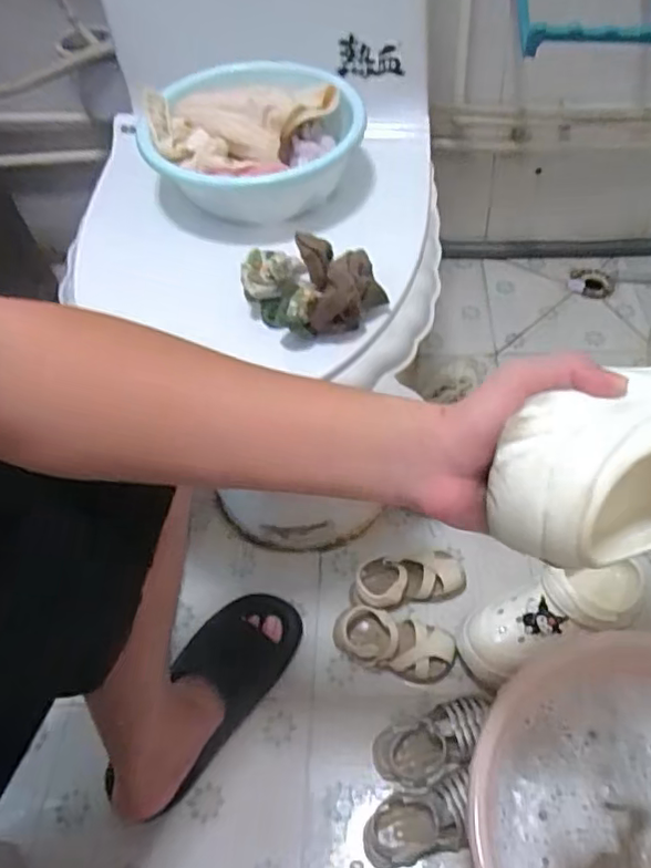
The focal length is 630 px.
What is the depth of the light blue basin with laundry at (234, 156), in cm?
67.6
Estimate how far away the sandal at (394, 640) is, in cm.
80.7
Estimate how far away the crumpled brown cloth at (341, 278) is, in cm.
56.1
